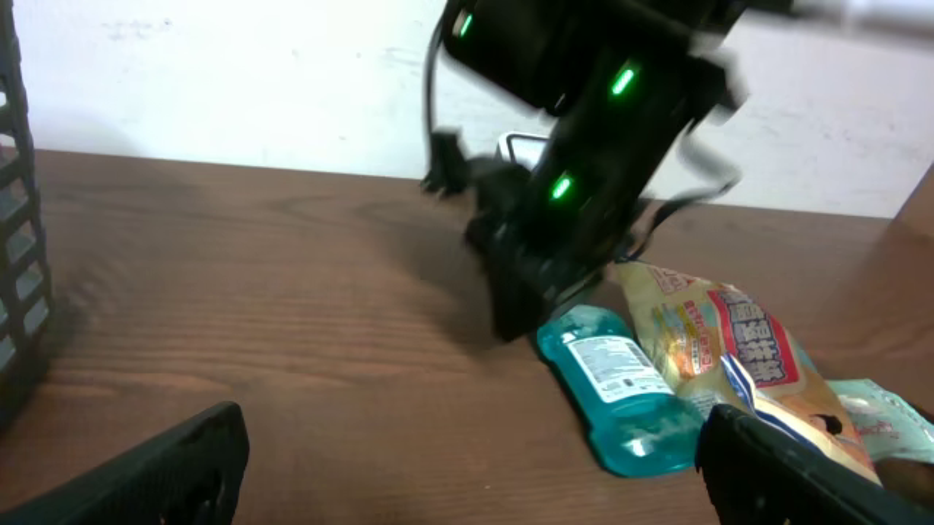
Q: If I wanted my jaws lined up with the bottle located at <644, 422>, how far would I slide sideways?
[A] 11.2 cm right [B] 11.2 cm left
A: A
Q: how far till the fingertips are even with the bottle located at <644, 422>
[A] 7.6 cm [B] 3.7 cm [C] 1.8 cm [D] 15.7 cm
A: D
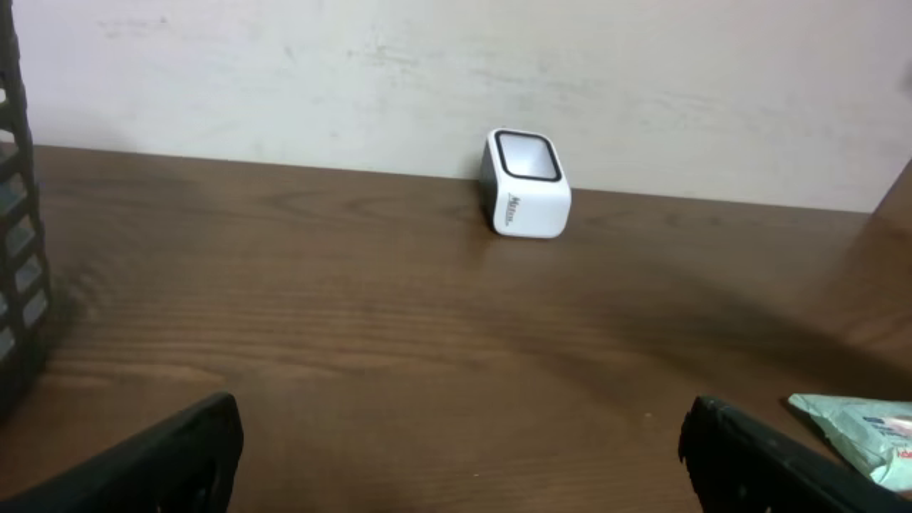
Q: If I wanted my jaws lined up with the crinkled snack packet located at <865, 425>, how far would I slide sideways?
[A] 29.2 cm left [B] 29.2 cm right
A: B
Q: how far till the fingertips are even with the crinkled snack packet located at <865, 425>
[A] 17.3 cm [B] 29.8 cm [C] 10.1 cm [D] 5.8 cm
A: A
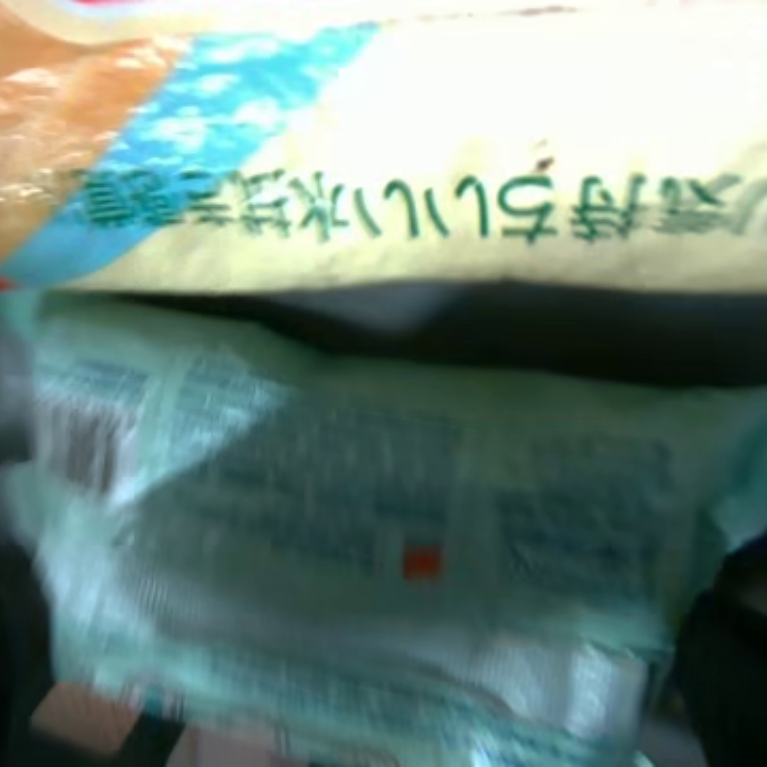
Q: If I wanted my jaws lined up with the teal packet located at <378, 555>, how far would I slide sideways?
A: 0.5 cm right
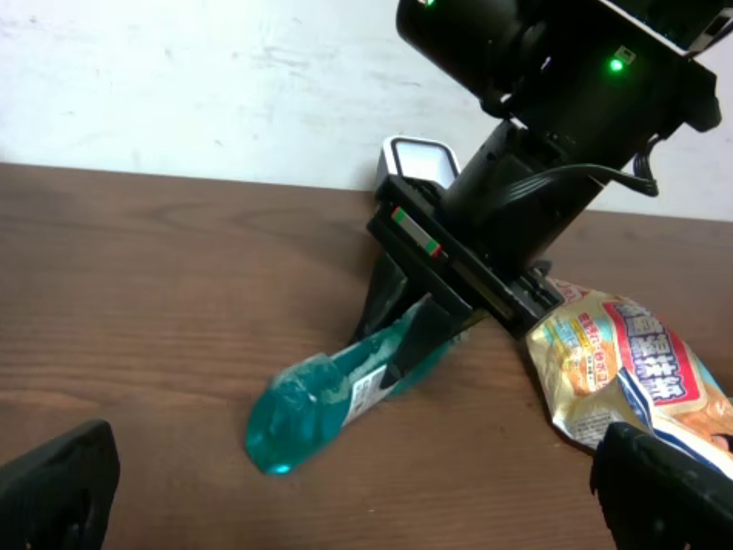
Q: If I wanted my jaws lined up with the snack bag located at <621, 373>, how far would I slide sideways?
[A] 18.2 cm right [B] 18.2 cm left
A: A
